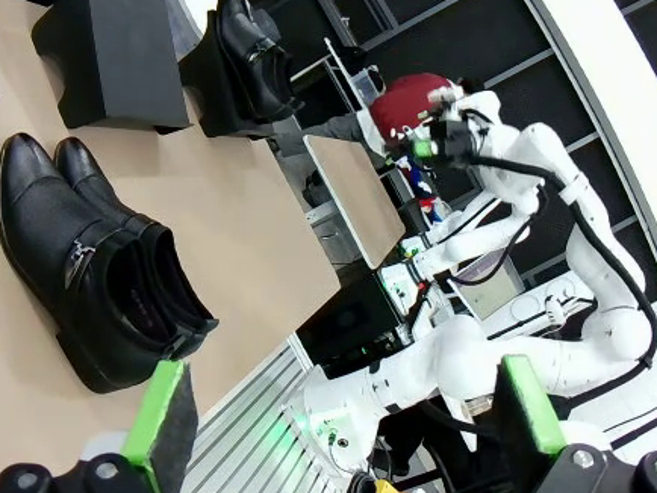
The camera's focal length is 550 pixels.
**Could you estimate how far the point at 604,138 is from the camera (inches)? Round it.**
166 in.

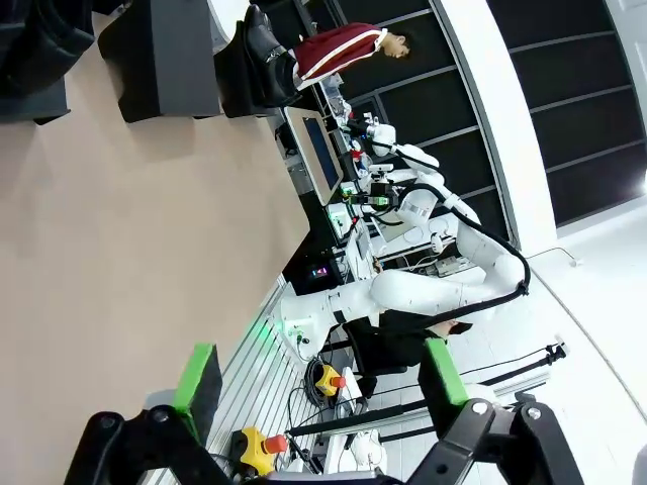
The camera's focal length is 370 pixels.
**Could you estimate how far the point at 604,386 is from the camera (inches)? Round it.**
77 in.

